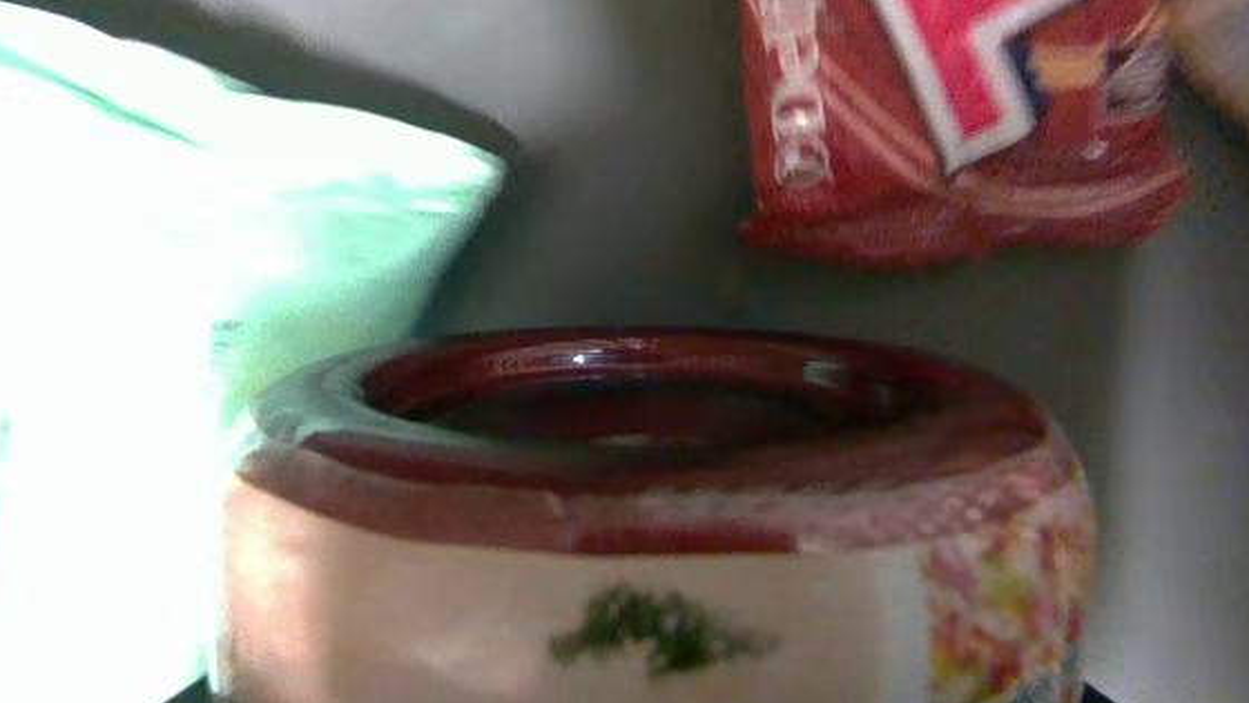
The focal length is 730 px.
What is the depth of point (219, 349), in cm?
8.6
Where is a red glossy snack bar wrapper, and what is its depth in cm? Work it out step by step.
Pixel: (953, 83)
Edges: (750, 113), (1160, 113)
Span in pixels = 1160 - 750 = 410 px
True span ≈ 4.4 cm
Depth = focal length · true span / span in pixels = 730 · 4.4 / 410 = 7.8 cm
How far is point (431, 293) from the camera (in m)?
0.100
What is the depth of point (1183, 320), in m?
0.097
